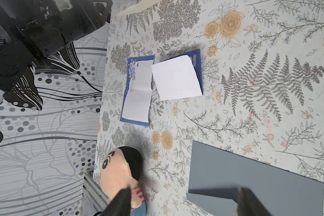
Tell me the gap between the fingertips and the dark grey envelope near (257, 178). (Unit: cm) Leave out the unit.
=> 25.6
